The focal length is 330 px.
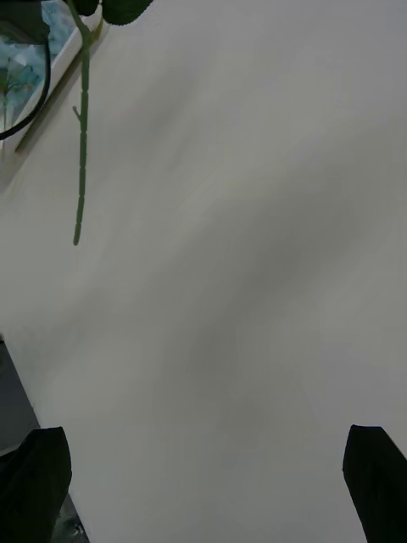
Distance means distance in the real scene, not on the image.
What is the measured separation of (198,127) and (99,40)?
376mm

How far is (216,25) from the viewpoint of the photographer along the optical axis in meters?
0.483

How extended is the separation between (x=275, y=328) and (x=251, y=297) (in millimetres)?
42

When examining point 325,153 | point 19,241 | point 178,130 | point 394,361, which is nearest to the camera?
point 394,361

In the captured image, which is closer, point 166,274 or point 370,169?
point 370,169

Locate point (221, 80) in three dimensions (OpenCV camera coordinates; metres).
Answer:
(0.031, -0.263, 0.452)

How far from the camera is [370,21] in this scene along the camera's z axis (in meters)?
0.360

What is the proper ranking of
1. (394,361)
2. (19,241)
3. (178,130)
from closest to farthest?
1. (394,361)
2. (178,130)
3. (19,241)

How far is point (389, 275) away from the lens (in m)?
0.292

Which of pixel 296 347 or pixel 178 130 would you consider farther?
pixel 178 130

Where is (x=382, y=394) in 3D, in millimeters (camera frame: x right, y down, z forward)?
(152, 101, 273)

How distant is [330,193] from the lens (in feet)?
1.107

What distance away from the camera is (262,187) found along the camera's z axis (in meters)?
0.379

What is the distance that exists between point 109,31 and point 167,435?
0.709 meters

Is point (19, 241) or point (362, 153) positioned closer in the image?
point (362, 153)

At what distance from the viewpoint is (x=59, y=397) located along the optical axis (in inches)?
18.27

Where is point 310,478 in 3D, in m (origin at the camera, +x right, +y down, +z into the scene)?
(0.096, 0.178, 0.285)

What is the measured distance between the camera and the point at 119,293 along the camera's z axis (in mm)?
452

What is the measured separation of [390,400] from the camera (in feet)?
0.885

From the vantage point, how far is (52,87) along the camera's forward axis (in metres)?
0.669

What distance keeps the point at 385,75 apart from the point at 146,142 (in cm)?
31.6

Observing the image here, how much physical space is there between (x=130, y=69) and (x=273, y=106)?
0.308m

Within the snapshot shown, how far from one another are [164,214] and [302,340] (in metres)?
0.240
